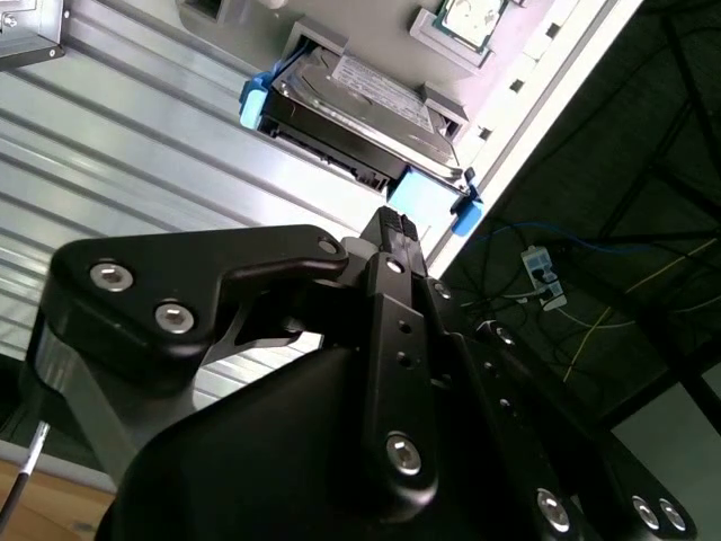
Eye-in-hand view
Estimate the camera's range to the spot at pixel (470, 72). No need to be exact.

Approximately 31 centimetres.

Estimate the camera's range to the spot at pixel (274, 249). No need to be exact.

Approximately 10 centimetres.

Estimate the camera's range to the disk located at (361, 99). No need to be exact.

Approximately 22 centimetres.

